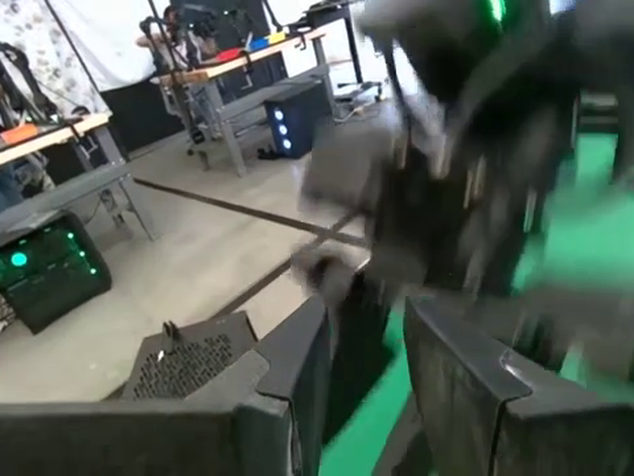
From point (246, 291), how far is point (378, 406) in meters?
1.725

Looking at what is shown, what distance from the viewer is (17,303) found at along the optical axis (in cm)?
217.6

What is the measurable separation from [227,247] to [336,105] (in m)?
2.031

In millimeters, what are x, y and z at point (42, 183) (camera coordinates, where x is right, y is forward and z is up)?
(-1577, 2476, 315)

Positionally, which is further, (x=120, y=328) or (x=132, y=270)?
(x=132, y=270)

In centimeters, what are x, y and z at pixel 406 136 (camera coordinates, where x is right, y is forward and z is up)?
(3.6, 17.2, 4.1)

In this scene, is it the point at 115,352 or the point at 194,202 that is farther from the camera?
the point at 194,202

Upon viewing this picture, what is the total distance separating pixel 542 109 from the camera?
0.552ft

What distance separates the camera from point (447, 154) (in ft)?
0.557

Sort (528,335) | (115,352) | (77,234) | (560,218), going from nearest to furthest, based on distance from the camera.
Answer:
(528,335)
(560,218)
(115,352)
(77,234)

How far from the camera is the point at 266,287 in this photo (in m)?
1.981

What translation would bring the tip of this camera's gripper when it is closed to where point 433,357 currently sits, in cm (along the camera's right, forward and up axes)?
(1.0, -2.8, -0.3)

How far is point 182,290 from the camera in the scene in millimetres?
2179

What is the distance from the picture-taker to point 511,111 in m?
0.169

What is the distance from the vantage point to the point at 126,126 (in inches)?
159.39

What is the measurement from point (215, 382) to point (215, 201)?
315.7cm

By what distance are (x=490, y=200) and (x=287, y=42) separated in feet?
10.642

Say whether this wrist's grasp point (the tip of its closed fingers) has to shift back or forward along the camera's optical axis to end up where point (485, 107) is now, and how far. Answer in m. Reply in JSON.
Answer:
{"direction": "forward", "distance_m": 0.057}

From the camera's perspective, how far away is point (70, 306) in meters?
2.325

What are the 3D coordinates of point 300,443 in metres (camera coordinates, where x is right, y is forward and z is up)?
(-0.003, 0.065, -0.032)

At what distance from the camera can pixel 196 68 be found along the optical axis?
2.952 metres

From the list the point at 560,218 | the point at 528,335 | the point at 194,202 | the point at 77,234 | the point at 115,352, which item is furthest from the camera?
the point at 194,202

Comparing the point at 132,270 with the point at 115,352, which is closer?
the point at 115,352

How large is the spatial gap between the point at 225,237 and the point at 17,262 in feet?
3.440

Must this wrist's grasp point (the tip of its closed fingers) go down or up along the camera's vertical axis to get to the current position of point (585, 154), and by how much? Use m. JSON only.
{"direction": "up", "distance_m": 0.138}

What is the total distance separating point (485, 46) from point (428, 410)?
0.143m

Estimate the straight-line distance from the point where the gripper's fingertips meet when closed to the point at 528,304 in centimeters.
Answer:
8.4
